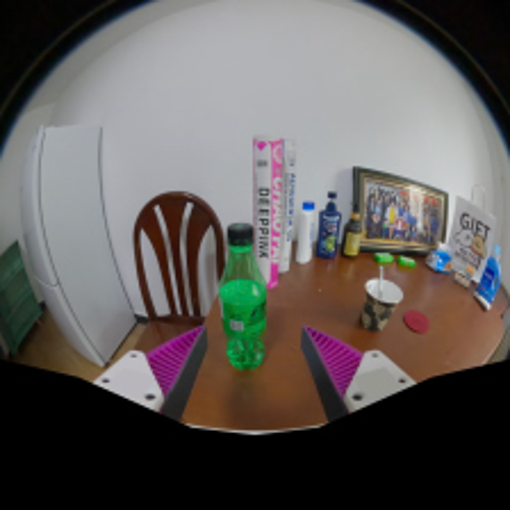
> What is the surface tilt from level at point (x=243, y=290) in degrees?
61°.
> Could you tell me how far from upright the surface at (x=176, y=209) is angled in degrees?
4°.
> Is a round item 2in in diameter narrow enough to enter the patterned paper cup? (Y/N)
Y.
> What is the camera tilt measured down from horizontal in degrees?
25°.
